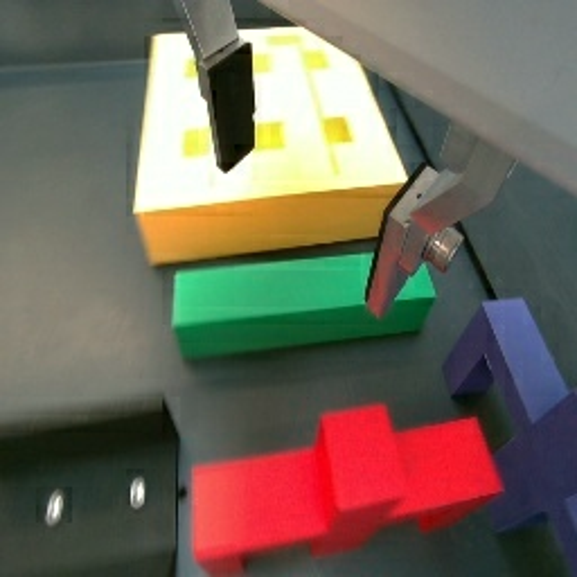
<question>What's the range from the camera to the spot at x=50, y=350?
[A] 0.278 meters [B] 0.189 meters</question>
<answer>[A]</answer>
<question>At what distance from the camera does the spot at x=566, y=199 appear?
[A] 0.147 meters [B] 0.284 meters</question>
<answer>[B]</answer>
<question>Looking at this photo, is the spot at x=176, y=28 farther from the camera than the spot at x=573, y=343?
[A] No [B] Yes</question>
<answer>[B]</answer>
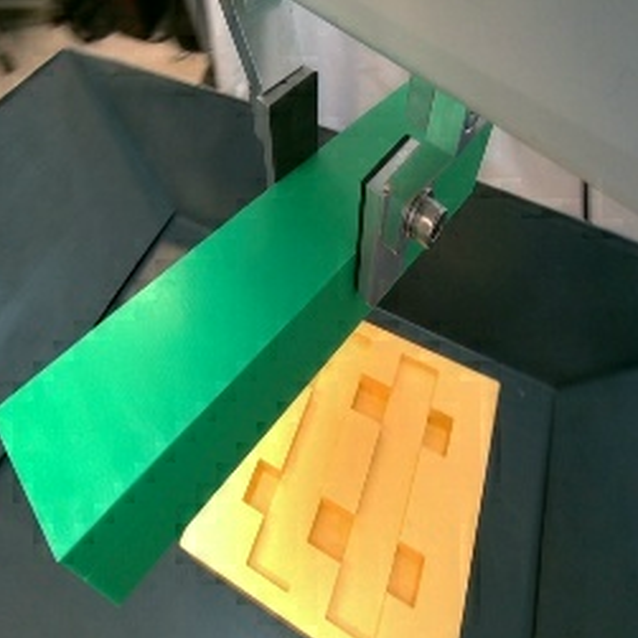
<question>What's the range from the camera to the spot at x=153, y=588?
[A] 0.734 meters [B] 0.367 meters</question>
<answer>[B]</answer>
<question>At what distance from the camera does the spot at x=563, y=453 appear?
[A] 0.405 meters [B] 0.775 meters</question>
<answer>[A]</answer>
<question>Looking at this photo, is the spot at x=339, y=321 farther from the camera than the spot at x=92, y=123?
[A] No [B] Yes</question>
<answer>[A]</answer>
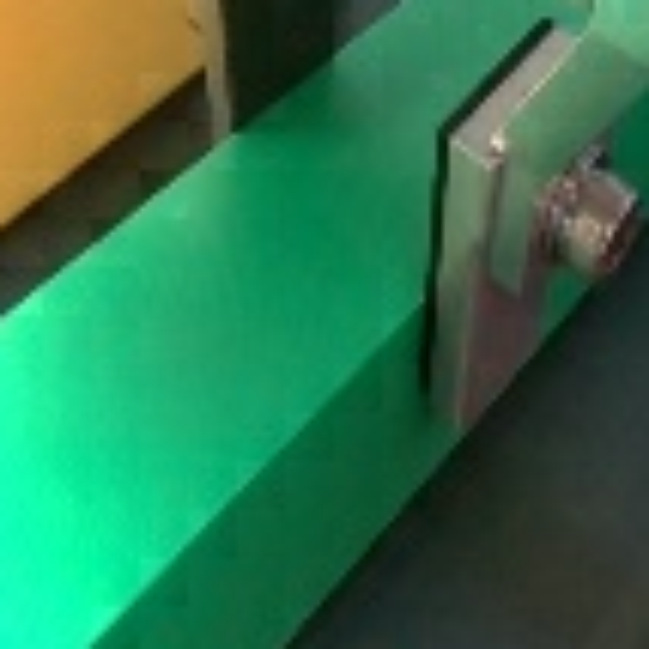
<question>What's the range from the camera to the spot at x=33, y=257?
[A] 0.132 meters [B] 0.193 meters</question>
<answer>[B]</answer>
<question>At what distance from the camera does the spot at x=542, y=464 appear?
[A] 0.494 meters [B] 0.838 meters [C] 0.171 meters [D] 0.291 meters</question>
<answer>[C]</answer>
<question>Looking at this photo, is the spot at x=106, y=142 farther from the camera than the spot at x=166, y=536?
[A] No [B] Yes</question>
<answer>[B]</answer>
